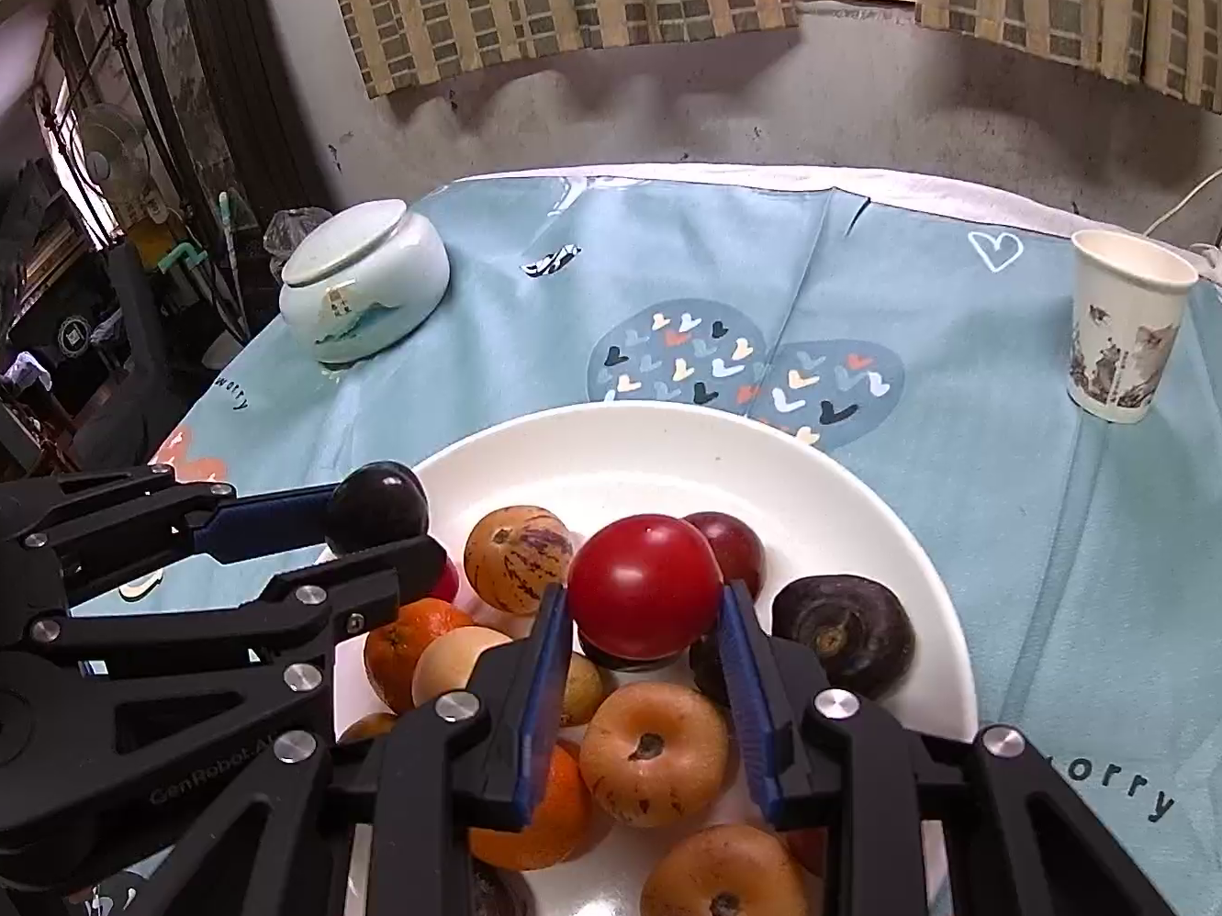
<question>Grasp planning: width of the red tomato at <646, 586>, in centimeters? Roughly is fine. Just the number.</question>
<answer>3</answer>
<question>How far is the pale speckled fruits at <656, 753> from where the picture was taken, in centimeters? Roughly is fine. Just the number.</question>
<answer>14</answer>
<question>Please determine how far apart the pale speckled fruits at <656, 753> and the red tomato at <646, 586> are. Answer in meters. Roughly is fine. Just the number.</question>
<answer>0.07</answer>
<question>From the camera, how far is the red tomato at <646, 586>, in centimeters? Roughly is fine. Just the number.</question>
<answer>11</answer>
